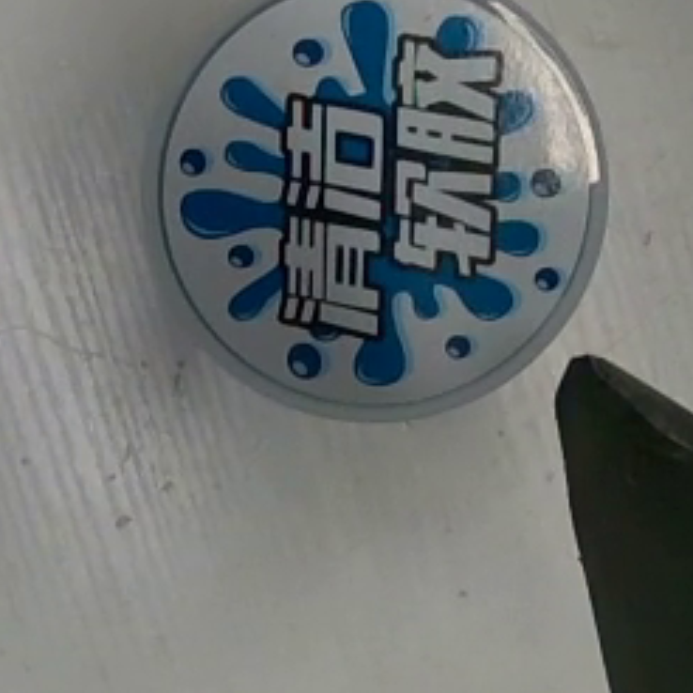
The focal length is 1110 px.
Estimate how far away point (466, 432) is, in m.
0.23
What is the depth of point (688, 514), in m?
0.10
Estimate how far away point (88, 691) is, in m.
0.23
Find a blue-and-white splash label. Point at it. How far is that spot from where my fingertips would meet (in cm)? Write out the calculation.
Where the fingertips would meet: at (261, 379), depth ≈ 14.9 cm
Blue-and-white splash label: at (384, 190), depth ≈ 15.0 cm
Ahead = object depth − fingertip depth = 15.0 − 14.9 = 0.1 cm
Right of the fingertips ≈ 1.7 cm
Down from the fingertips ≈ -2.5 cm
Total distance = √(ahead² + right² + down²) = √(0.1² + 1.7² + (-2.5)²) = 3.0 cm
